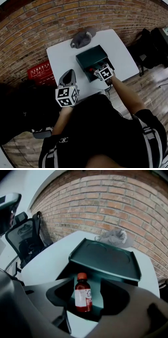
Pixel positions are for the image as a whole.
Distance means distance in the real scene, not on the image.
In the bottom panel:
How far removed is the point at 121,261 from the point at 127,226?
0.33m

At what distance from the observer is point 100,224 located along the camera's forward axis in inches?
14.97

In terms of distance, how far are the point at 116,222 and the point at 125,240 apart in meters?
0.17

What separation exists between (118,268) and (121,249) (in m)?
0.10

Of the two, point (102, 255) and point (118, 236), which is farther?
point (118, 236)

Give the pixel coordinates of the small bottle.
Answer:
(83,296)

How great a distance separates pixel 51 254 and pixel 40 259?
0.07 metres

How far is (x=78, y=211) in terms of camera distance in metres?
0.39

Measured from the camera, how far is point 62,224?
607 mm

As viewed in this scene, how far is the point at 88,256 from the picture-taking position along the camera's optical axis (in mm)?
164

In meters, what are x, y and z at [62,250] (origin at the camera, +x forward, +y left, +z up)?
(0.292, 0.130, 0.023)

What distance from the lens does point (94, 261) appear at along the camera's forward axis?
0.15 metres

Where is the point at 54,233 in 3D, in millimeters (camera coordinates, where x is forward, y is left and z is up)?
(865, 581, 401)

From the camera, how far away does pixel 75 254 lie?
0.542 ft

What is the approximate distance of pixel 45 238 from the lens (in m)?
1.36

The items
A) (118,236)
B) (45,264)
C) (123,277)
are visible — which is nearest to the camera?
(123,277)

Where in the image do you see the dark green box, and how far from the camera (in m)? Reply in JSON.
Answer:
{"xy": [105, 258], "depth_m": 0.158}

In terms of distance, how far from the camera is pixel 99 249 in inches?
7.35

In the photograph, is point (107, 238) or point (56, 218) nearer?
point (107, 238)
